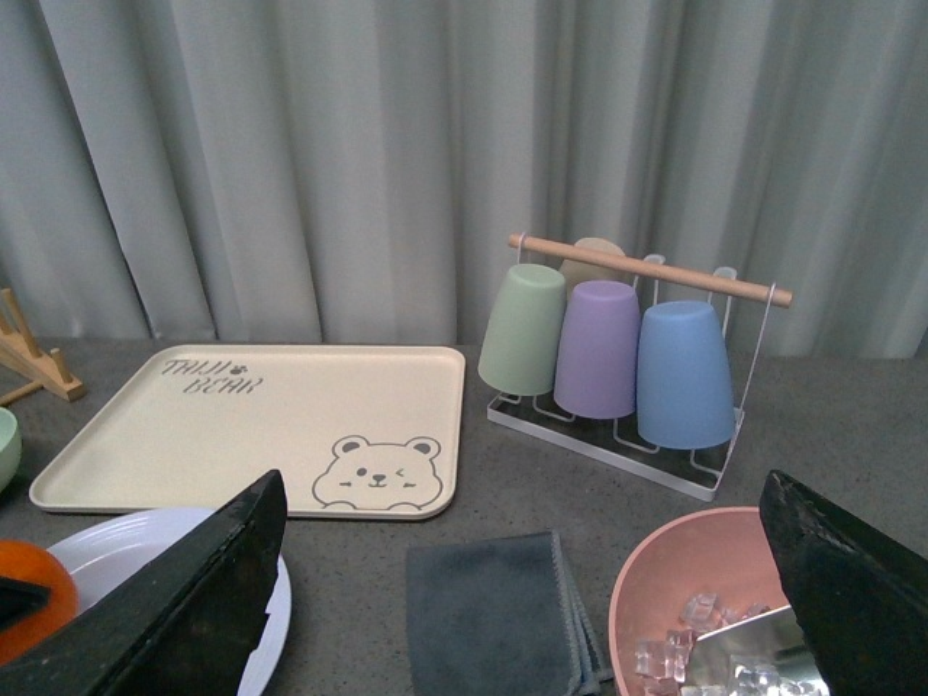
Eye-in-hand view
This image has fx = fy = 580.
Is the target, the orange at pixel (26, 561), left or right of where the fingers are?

Left

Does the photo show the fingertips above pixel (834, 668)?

Yes

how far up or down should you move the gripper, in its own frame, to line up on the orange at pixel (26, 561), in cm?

Down by 22.4 cm

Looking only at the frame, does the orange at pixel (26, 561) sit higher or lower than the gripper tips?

Lower

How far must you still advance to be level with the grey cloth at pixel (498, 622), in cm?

Approximately 17.1 cm

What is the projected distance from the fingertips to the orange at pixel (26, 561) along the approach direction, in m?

Approximately 0.171 m

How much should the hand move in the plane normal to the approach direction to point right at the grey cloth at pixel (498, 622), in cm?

Right by 1.4 cm; down by 28.3 cm

